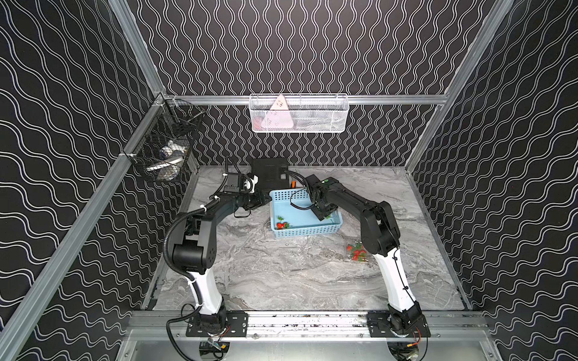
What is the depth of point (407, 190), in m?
1.127
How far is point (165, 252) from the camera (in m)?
0.468
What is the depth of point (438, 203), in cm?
102.3
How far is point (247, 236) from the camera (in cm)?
96.9
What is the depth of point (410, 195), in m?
1.111
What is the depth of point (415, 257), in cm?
90.7
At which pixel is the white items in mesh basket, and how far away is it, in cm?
(171, 155), 87.6 cm
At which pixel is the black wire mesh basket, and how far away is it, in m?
(161, 152), 0.851 m
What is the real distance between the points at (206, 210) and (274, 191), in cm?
46.7
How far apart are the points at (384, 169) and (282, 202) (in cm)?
60.6
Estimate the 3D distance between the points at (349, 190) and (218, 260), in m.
0.583
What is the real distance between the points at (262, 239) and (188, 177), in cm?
59.1
